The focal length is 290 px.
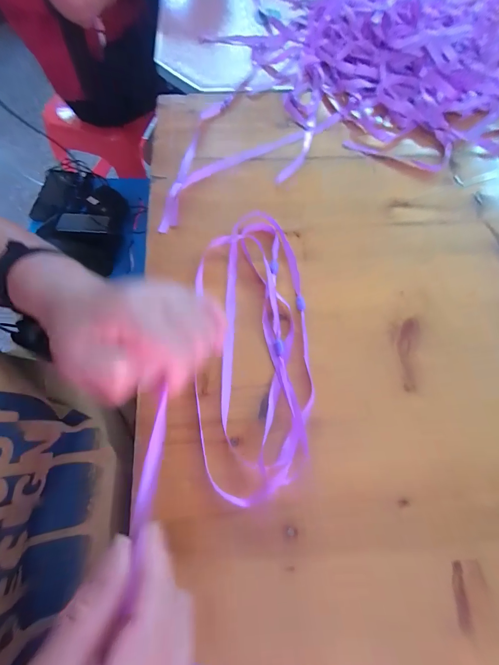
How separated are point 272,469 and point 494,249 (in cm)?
35.3

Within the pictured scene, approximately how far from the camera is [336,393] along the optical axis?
0.908ft

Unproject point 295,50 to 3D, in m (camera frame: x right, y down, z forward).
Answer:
(0.070, -0.429, 0.439)

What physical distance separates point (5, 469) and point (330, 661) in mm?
260

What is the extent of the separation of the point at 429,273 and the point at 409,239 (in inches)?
1.86

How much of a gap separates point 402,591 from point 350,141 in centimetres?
48.0

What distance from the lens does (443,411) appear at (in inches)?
10.77

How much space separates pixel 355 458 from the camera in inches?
10.05

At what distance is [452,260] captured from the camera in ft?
1.076

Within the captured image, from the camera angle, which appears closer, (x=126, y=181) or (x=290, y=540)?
(x=290, y=540)

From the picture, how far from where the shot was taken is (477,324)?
30.3cm

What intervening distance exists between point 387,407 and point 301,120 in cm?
39.3

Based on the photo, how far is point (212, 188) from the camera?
357 mm

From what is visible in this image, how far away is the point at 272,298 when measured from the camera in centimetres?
30.1

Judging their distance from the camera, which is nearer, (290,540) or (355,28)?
(290,540)

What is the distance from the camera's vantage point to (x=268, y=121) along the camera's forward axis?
39.6 cm

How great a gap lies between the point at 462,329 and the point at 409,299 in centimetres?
6.1

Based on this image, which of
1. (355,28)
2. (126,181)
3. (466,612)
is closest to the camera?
(466,612)

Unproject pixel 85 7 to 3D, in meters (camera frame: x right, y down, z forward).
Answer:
(-0.283, -0.563, 0.500)

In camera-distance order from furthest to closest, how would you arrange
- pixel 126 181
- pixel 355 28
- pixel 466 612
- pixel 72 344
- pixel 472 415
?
1. pixel 126 181
2. pixel 355 28
3. pixel 472 415
4. pixel 466 612
5. pixel 72 344

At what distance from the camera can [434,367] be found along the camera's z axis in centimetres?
28.9

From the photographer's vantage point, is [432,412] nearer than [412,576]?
No

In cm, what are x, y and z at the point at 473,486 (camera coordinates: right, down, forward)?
(19.8, 13.6, 25.5)
